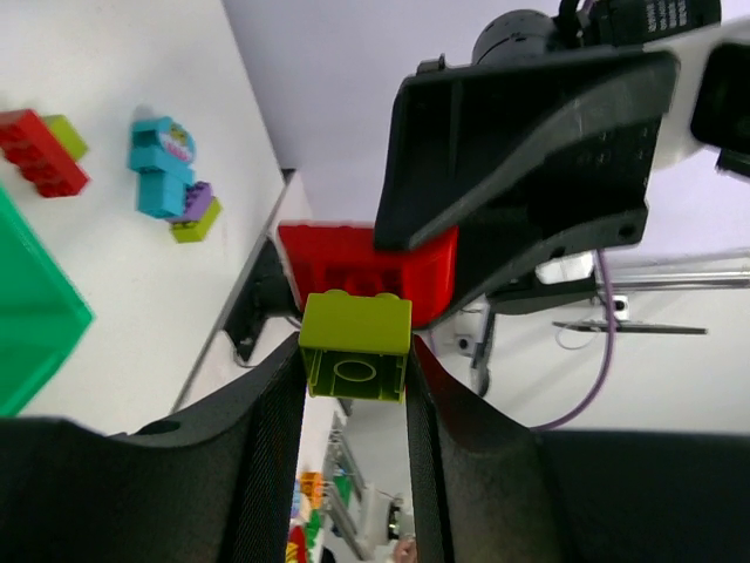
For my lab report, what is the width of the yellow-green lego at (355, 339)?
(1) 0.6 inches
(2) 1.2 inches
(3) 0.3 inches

2

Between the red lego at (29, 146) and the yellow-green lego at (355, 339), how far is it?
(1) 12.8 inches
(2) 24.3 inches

1

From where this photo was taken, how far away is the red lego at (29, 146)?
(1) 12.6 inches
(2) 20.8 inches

1

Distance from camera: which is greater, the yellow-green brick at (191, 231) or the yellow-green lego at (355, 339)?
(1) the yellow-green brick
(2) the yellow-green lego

1

